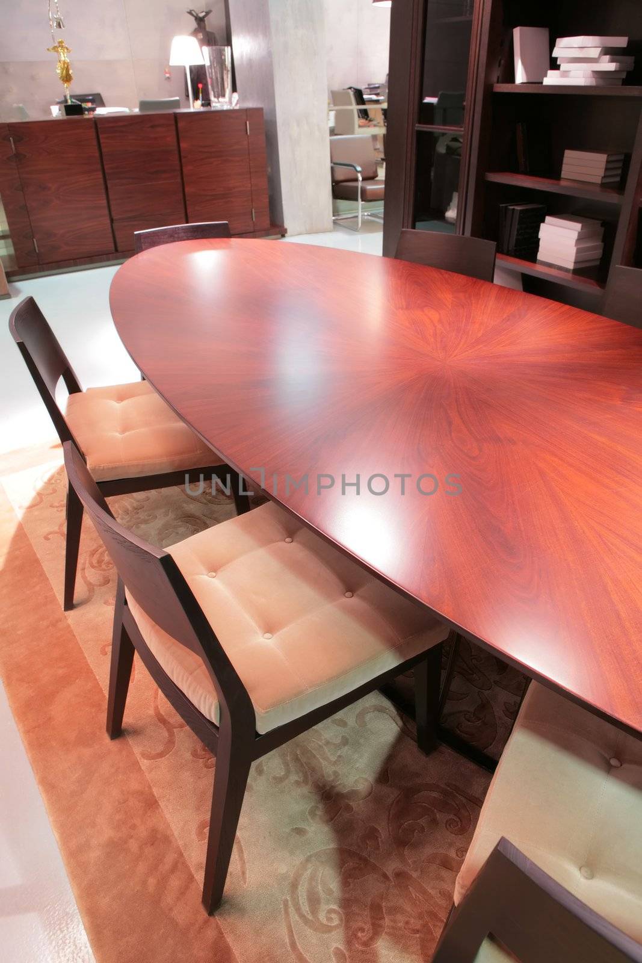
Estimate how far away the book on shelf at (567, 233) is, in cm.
285.0
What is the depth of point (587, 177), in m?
2.697
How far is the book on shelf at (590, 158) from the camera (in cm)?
265.6
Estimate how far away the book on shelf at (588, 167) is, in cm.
268.0
